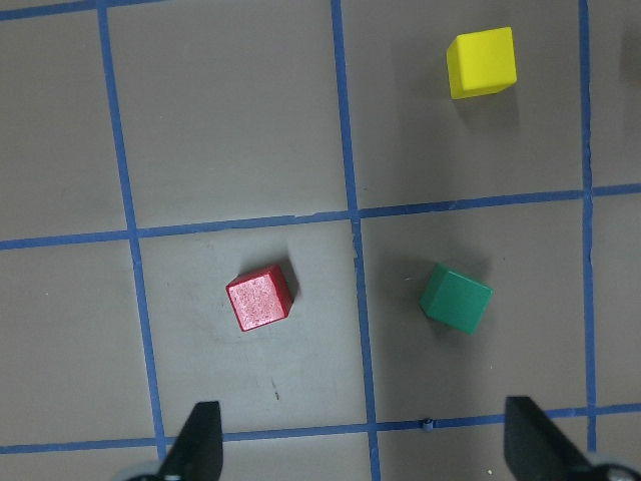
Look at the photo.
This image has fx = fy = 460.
Q: What's the approach distance from the fingertips to the red block located at (x=258, y=295)? Roughly is fine.
A: 29 centimeters.
Q: The gripper needs to line up with the red block located at (x=258, y=295); what side-to-side move does that take? Roughly is fine.
A: Left: 8 centimeters.
